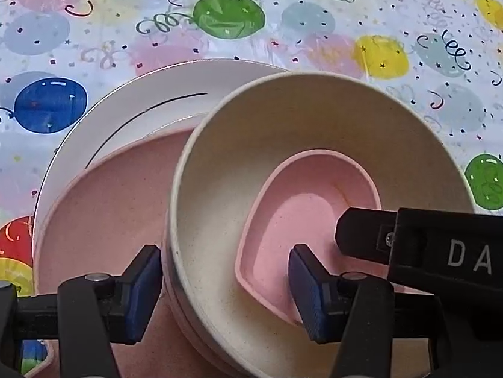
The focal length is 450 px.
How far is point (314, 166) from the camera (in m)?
0.171
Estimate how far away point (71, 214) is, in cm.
19.1
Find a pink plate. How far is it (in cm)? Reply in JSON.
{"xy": [105, 210], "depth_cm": 20.1}
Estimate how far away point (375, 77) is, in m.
0.311
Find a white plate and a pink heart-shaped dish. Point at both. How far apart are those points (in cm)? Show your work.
White plate: at (135, 102), depth ≈ 24.0 cm
Pink heart-shaped dish: at (310, 210), depth ≈ 17.1 cm
Gap across the image ≈ 9.5 cm
Depth gap = 24.0 - 17.1 = 6.9 cm
Distance = √(gap across the image² + depth gap²) = √(9.5² + 6.9²) = 11.7 cm
